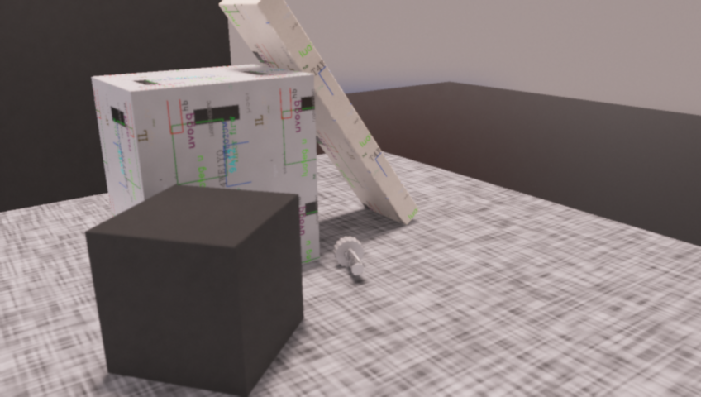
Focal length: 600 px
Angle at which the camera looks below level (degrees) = 18
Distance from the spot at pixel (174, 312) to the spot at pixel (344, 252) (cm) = 11
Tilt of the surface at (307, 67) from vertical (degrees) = 0
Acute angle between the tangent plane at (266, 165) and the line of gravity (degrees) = 0
